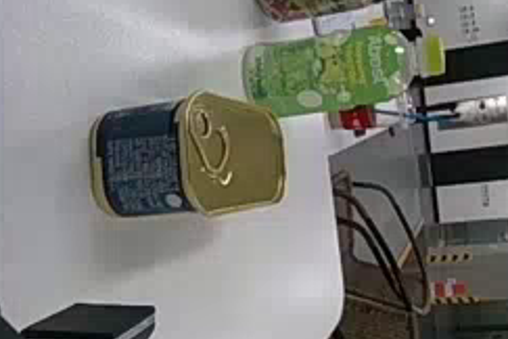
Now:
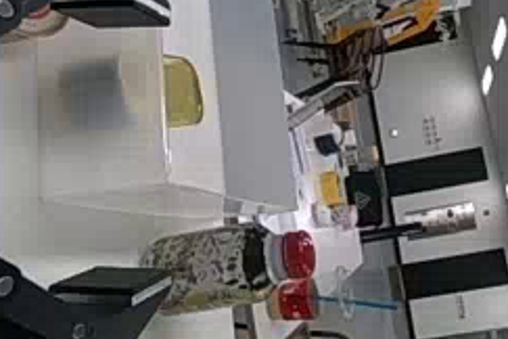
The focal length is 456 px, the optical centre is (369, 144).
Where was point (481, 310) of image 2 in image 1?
[505, 200]
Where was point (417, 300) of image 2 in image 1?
[443, 187]
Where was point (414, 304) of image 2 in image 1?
[441, 190]
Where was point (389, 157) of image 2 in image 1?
hidden
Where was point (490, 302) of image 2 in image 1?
out of view
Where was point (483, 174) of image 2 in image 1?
out of view
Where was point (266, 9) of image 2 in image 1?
out of view
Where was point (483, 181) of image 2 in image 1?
out of view
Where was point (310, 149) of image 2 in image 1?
out of view
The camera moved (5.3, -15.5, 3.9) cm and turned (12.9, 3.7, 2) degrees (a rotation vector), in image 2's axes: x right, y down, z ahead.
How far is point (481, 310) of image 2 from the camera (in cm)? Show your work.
Same point in image 1: (505, 200)
Lens distortion: small
With the camera's turn undone = (505, 200) rotated by (-12.9, -3.7, -2) degrees = (484, 302)
Parallax in y = 302 - 310 = -8 px, too small to triangulate
Depth by eye ≈ 816.3 cm
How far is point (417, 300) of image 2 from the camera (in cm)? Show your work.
Same point in image 1: (443, 187)
Lens distortion: small
With the camera's turn undone = (443, 187) rotated by (-12.9, -3.7, -2) degrees = (419, 292)
Parallax in y = 292 - 300 = -8 px, too small to triangulate
Depth by eye ≈ 837.4 cm
